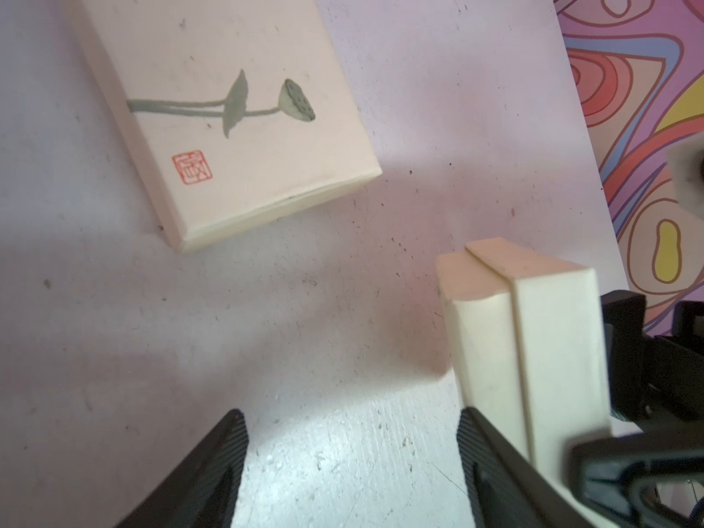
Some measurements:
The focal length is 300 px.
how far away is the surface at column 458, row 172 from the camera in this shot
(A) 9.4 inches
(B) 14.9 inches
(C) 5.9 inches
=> A
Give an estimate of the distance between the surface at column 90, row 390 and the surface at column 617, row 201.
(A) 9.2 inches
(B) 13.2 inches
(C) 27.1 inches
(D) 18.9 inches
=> C
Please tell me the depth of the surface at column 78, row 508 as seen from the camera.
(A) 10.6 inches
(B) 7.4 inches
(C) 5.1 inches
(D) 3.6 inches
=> D
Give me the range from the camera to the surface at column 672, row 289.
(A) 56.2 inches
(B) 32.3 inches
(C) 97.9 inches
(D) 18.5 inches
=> D
